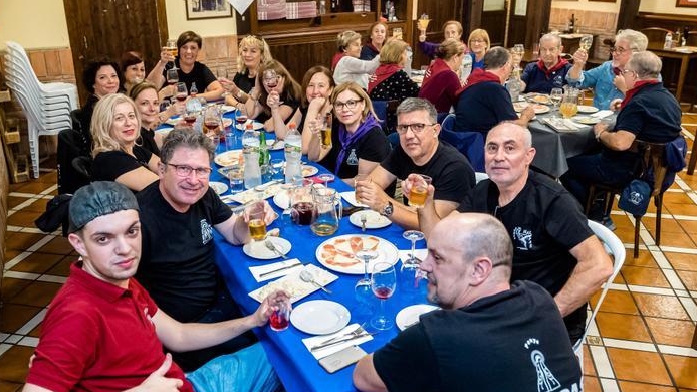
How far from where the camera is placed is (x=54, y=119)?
569 cm

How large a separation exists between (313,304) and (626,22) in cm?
909

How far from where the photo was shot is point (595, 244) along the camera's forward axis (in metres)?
2.19

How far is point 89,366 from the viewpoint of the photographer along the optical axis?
1.61 m

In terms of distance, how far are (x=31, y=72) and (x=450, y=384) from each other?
18.0ft

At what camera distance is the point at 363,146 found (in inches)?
137

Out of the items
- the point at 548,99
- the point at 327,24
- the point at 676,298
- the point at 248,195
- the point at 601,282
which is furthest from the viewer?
the point at 327,24

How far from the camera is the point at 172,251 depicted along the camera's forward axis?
233 centimetres

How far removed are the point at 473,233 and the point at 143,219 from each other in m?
1.37

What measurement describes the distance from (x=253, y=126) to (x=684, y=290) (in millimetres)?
3232

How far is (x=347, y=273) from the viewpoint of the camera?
222cm

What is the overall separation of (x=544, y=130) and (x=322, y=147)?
183 centimetres

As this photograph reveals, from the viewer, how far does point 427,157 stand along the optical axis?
2.87 metres

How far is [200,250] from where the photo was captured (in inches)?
94.8

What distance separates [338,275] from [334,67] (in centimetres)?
403

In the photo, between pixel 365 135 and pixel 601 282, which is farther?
pixel 365 135

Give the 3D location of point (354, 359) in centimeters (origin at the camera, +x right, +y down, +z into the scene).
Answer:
(2, 50, 175)

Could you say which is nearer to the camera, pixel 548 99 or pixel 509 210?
pixel 509 210

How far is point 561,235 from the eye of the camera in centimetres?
221

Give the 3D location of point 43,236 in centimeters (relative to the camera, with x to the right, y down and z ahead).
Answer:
(-244, 32, 446)

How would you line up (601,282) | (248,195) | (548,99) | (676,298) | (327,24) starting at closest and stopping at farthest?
(601,282)
(248,195)
(676,298)
(548,99)
(327,24)

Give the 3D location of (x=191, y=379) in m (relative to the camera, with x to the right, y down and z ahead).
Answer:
(-0.57, 0.66, 2.05)

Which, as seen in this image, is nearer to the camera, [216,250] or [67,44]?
[216,250]
